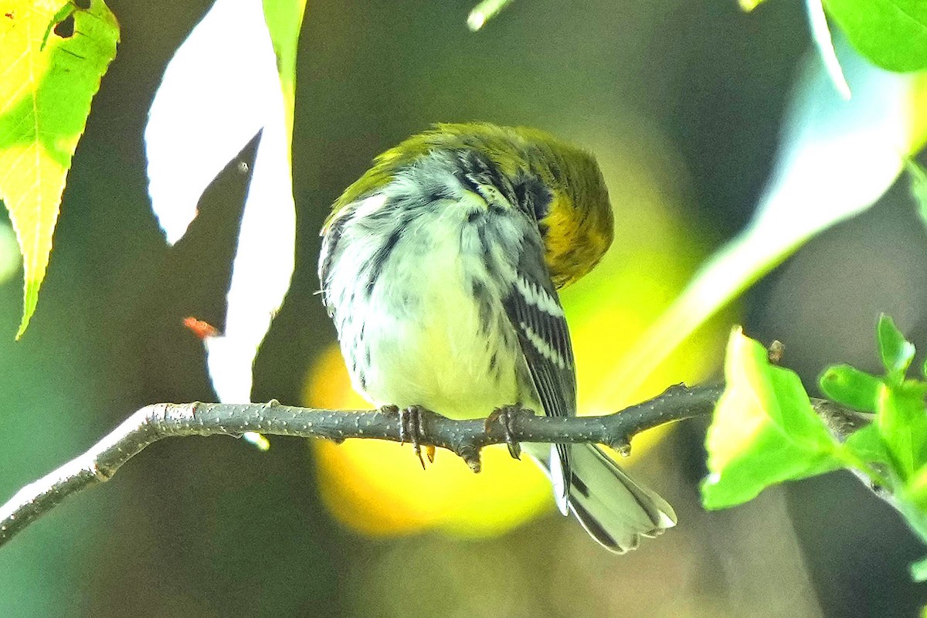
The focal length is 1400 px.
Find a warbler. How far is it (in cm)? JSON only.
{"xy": [478, 293], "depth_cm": 27.8}
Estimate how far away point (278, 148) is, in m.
0.149
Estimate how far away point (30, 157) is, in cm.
16.2
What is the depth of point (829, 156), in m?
0.157
